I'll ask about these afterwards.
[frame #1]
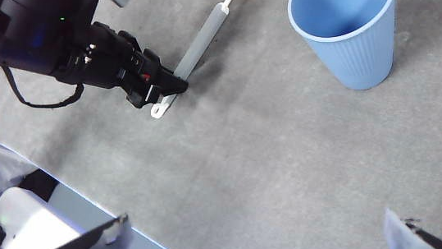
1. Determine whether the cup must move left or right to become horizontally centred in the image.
Left
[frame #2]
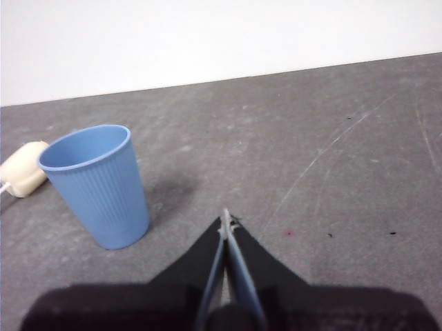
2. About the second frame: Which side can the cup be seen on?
Left
